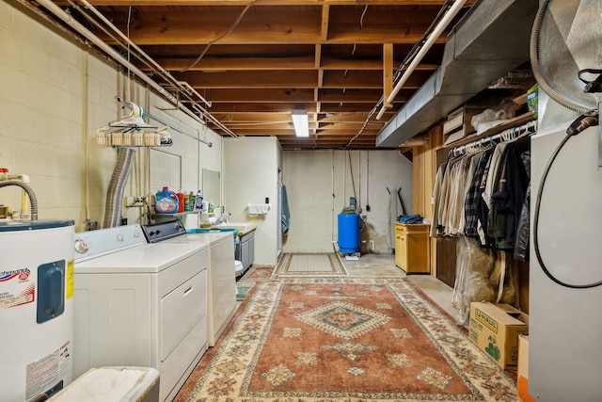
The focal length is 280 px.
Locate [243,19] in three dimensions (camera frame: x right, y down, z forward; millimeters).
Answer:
(-445, -1398, 2141)

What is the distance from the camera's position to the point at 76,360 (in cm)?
141

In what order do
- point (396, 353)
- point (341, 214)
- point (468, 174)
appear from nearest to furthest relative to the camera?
1. point (396, 353)
2. point (468, 174)
3. point (341, 214)

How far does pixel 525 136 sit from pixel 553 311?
1.59 m

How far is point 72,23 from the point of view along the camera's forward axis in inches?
66.9

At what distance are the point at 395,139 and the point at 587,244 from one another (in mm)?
3737

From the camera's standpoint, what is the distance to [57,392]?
116 cm

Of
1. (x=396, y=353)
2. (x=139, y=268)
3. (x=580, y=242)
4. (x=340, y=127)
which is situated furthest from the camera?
(x=340, y=127)

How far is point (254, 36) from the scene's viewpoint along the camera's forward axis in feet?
7.07

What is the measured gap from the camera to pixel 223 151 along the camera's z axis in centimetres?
520

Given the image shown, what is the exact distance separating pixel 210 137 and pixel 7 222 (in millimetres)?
3658

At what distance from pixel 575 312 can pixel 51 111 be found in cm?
287

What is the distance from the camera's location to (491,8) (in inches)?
61.6

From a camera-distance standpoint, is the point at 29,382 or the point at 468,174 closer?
the point at 29,382

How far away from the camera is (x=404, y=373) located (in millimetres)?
1918

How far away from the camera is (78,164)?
193 centimetres

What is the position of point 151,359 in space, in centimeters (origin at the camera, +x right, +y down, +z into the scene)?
(-77, 81, 143)

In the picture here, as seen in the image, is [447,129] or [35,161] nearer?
[35,161]

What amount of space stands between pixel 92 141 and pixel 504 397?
3247 mm

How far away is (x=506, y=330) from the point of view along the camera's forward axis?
76.6 inches

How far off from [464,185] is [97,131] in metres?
3.34

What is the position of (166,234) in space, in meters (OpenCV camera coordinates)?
(-1.20, 0.30, 2.50)

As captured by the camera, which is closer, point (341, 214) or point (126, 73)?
point (126, 73)
